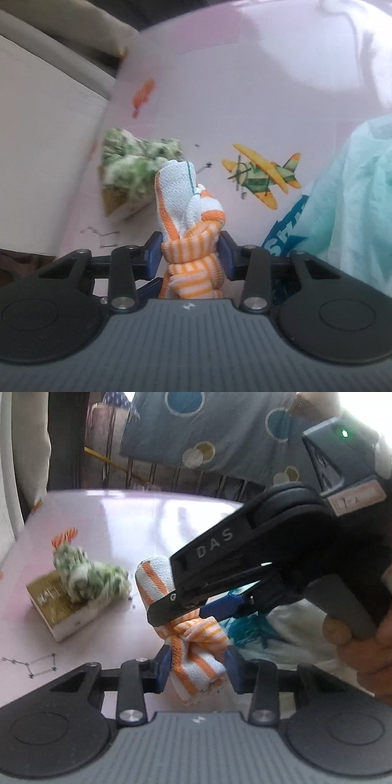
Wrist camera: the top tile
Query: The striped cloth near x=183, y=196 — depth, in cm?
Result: Around 13.8 cm.
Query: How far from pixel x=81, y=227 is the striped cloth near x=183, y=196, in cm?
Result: Approximately 28.1 cm.
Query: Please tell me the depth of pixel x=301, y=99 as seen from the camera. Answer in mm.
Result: It's roughly 190 mm from the lens.
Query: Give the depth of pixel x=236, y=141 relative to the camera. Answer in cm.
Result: Roughly 22.1 cm from the viewpoint.
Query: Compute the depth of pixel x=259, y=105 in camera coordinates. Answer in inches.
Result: Around 8.5 in.
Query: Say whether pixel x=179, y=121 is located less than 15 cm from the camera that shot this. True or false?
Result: false
